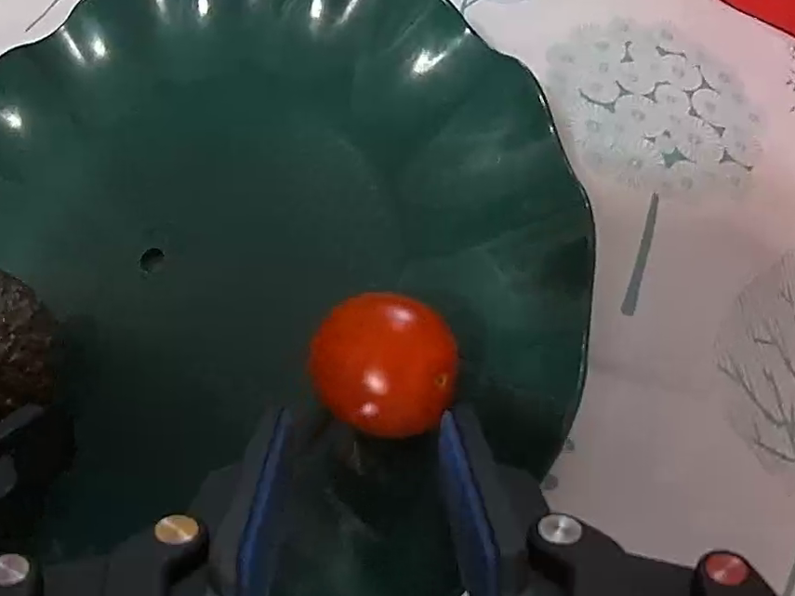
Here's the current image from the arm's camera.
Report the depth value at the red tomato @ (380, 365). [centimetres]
Depth: 12.3 cm.
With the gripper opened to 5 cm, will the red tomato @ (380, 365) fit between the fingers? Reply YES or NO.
YES
